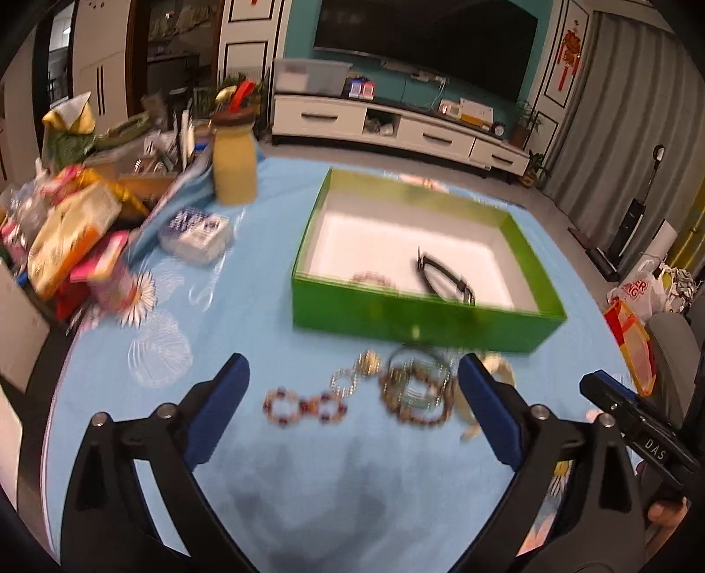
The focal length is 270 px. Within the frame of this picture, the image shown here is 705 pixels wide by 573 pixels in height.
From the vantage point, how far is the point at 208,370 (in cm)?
20.2

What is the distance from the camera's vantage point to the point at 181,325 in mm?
224

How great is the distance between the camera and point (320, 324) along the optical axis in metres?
0.238

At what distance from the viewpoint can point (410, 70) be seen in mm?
1554

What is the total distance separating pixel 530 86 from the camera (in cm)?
152.5

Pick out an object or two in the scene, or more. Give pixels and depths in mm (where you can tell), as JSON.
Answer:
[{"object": "black watch", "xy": [445, 277], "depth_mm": 331}, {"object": "beaded bracelets", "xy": [304, 403]}, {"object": "blue cloth", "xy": [308, 485], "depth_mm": 155}, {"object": "green box", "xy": [423, 317], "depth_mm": 221}]

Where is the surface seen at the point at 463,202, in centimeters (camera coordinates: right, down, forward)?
(15.9, -11.0, 35.6)

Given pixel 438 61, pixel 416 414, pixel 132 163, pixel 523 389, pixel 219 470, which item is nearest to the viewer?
pixel 219 470

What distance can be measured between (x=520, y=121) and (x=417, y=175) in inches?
50.10

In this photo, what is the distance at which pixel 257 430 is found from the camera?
177mm

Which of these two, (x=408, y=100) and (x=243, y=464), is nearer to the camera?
(x=243, y=464)

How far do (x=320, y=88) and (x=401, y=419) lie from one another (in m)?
1.827

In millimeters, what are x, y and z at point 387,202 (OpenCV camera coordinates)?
(49, -108, 366)

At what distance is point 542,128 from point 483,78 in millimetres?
843

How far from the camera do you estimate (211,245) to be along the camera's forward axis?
275mm

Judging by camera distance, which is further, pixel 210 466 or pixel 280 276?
pixel 280 276

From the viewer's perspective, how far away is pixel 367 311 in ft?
0.721

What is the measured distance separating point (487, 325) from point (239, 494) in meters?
0.252
